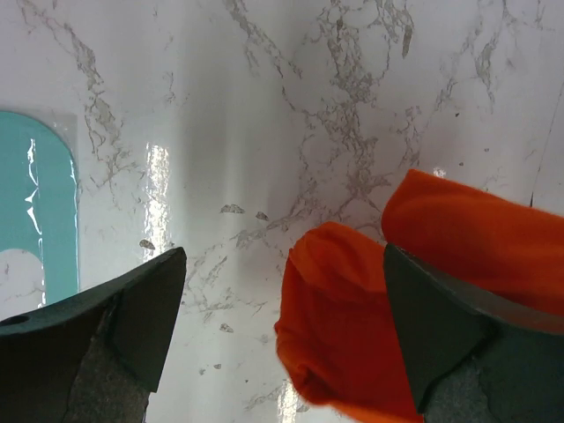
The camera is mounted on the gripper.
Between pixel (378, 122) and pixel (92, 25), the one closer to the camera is pixel (92, 25).
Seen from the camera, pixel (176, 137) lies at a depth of 21.8 cm.
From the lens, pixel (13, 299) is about 22.4 cm away.
